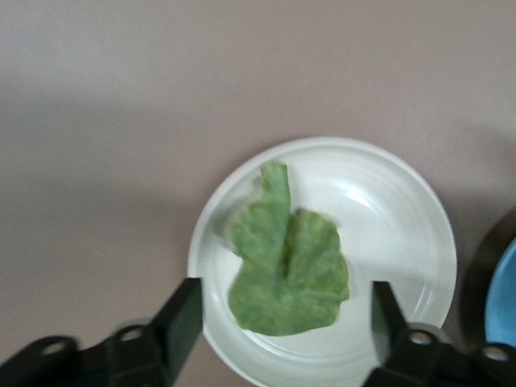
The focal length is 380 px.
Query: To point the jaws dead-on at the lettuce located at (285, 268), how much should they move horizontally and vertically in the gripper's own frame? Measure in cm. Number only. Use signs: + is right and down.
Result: -0.8, 2.6
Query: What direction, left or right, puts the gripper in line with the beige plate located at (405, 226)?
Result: right
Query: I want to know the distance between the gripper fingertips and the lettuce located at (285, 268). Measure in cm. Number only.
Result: 11.8
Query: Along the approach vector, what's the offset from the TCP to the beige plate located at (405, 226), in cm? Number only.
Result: 12.6
